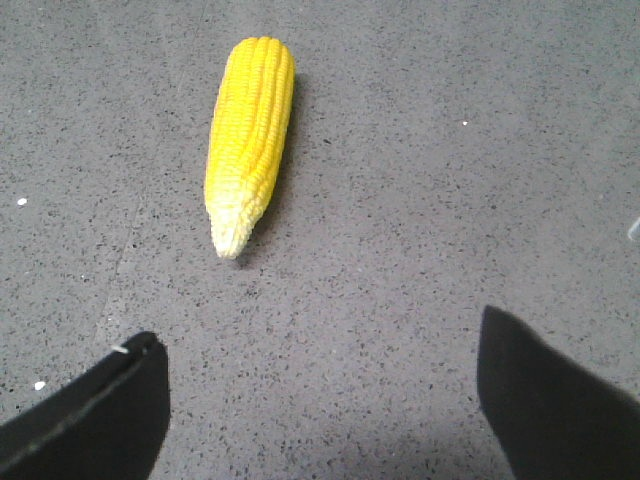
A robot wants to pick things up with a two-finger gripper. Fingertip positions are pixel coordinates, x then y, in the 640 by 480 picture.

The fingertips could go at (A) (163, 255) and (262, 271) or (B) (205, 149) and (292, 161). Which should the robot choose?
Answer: B

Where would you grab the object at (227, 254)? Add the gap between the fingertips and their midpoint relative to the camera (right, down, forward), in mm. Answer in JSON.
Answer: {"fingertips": [[199, 149], [299, 154]], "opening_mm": 69, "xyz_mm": [-46, -52, 337]}

